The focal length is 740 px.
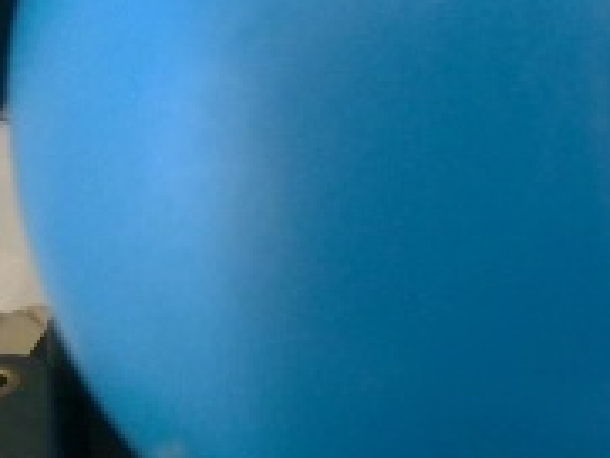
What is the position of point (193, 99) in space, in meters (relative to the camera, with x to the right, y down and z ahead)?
(-0.008, -0.009, 0.052)

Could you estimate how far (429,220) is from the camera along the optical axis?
5.1 centimetres

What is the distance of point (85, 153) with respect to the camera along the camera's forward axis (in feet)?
0.20

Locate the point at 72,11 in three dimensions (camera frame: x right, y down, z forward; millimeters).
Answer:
(-18, -17, 57)

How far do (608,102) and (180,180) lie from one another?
3.0 cm

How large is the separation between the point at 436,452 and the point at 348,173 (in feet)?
0.08

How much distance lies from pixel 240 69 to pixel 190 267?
1.6 centimetres

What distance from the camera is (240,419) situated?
6.1 centimetres

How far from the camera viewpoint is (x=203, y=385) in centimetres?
6.1

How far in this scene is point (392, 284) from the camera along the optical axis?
2.07 inches

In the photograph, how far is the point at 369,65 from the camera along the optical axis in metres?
0.05

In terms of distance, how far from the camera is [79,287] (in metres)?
0.07

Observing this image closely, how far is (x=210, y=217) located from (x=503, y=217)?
0.02m

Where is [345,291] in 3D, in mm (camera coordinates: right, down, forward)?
(3, 4, 53)

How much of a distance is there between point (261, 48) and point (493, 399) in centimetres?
3.0

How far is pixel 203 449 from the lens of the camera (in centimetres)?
6.5

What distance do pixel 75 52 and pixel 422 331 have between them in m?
0.04

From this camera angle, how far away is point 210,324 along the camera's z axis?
0.191ft
